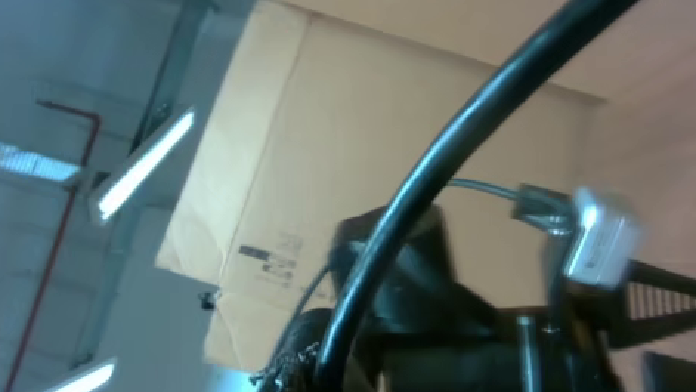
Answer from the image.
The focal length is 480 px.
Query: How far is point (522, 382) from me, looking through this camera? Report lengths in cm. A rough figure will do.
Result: 26 cm.
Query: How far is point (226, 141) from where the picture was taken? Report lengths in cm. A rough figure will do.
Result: 109 cm.
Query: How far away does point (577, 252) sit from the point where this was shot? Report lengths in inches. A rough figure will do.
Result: 10 in.
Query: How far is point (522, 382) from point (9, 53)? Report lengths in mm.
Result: 3199 mm.
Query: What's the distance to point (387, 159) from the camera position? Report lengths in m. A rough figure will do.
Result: 1.07 m.
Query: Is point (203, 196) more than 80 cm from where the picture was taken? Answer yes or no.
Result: Yes.
